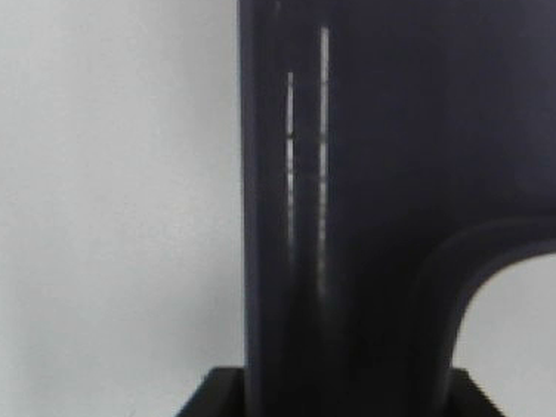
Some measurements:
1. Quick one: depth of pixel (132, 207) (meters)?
~0.184 meters
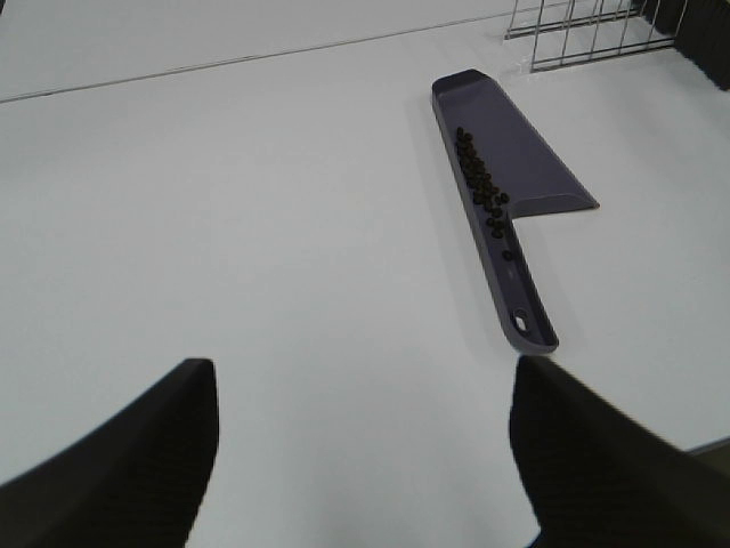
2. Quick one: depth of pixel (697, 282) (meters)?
~0.448 meters
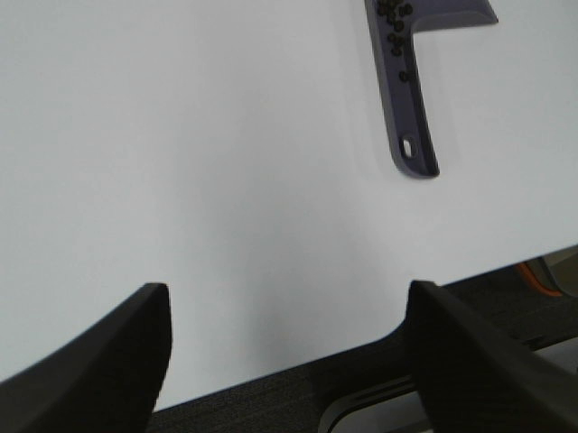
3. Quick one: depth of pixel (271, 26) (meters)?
~0.401 meters
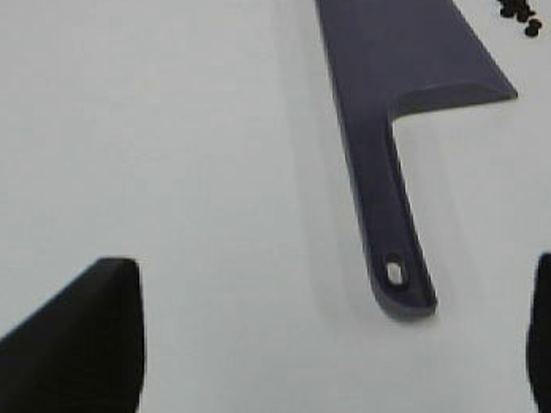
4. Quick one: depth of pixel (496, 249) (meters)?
~0.430 meters
